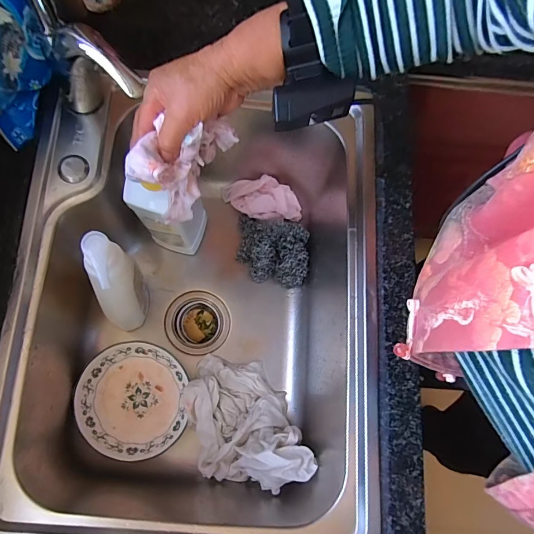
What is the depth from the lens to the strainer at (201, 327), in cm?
64.5
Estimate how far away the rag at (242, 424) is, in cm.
53.5
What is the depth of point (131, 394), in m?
0.56
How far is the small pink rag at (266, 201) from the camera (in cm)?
63.2
